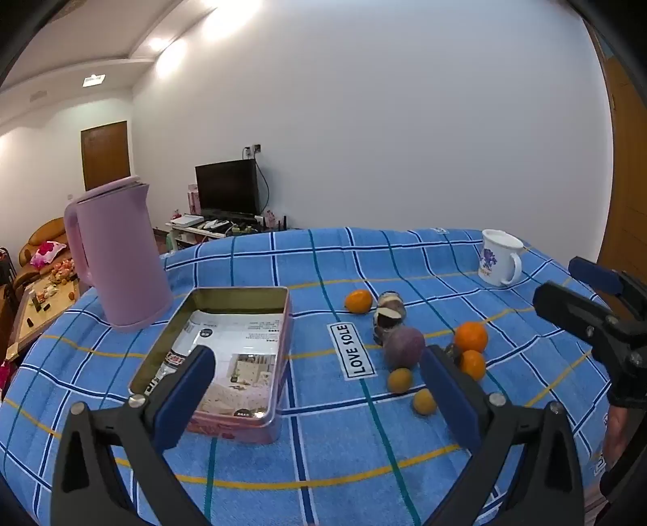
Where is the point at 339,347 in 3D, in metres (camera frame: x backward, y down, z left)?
(-0.294, 0.087, -0.027)

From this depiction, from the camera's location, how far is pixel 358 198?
148.6 centimetres

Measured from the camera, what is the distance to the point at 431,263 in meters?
0.481

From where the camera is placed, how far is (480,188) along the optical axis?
3.532 ft

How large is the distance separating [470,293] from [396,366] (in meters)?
0.252

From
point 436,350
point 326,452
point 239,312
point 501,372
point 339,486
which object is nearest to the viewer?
point 436,350

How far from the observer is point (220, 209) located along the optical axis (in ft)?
6.533

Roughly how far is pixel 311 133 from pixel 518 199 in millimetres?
1344

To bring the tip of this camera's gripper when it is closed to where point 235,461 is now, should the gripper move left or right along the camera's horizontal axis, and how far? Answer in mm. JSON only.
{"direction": "left", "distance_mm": 72}

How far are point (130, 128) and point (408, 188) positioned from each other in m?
4.334

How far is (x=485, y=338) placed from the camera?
254 millimetres

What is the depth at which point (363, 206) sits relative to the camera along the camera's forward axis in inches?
58.89

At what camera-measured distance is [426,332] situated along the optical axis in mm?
314

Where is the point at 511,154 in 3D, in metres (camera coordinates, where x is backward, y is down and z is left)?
(-0.888, -0.651, -1.034)

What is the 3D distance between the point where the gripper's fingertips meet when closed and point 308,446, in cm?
12.8

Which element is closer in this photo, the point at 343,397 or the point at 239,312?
the point at 343,397

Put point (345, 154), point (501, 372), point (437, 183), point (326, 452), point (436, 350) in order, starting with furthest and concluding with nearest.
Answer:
point (345, 154) > point (437, 183) > point (501, 372) > point (326, 452) > point (436, 350)

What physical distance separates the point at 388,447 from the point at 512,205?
1.416 metres

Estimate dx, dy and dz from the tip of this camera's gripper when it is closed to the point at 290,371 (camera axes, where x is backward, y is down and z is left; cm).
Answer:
(-13.6, 7.3, 3.0)

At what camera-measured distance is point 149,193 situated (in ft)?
9.564

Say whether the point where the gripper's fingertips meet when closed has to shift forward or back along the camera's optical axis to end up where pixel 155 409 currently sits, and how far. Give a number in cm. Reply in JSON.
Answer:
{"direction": "back", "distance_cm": 7.1}

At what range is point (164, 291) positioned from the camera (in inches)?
14.29

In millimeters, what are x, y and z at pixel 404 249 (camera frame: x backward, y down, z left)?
(-486, -57, -179)

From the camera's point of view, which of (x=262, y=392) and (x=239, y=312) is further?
(x=239, y=312)

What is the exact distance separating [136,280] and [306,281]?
0.284m

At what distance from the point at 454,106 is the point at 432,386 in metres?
1.466

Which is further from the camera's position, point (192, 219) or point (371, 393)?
point (192, 219)
